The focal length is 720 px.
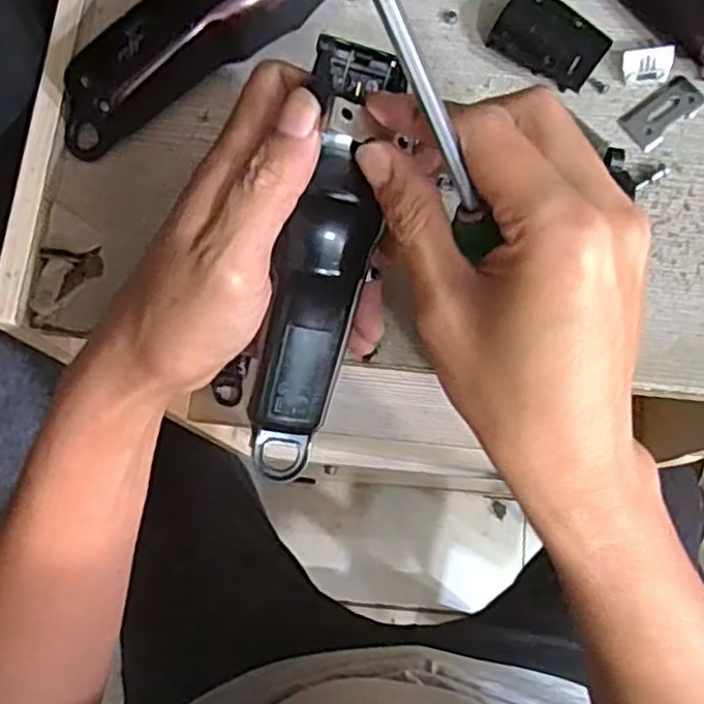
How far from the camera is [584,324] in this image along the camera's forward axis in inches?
8.72

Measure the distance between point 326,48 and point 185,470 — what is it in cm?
50.4

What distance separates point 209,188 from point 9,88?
0.157 metres

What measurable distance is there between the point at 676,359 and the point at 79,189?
0.948 feet

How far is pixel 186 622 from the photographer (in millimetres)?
660

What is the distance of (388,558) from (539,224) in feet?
3.275

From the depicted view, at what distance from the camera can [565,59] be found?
34.0 centimetres

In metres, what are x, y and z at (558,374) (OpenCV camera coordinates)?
(0.066, 0.007, 0.227)

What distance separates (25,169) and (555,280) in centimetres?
25.5

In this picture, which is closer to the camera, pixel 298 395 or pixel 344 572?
pixel 298 395

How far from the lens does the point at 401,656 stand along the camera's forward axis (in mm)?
557

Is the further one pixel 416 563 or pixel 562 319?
pixel 416 563

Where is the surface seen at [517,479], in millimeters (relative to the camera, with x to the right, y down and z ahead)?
(57, 44, 246)

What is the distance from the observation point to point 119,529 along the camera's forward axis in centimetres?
32.8

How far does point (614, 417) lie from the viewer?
0.810 feet

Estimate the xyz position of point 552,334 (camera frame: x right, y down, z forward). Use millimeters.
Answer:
(62, -5, 222)

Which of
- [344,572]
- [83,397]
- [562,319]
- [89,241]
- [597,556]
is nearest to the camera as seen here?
[562,319]

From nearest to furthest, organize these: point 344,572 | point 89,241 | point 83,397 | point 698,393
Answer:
point 83,397 < point 698,393 < point 89,241 < point 344,572

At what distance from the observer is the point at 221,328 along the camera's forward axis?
0.857ft

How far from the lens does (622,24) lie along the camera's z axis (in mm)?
357

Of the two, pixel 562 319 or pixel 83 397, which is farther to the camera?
pixel 83 397

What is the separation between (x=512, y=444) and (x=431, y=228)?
0.079 m

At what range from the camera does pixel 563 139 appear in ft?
0.785
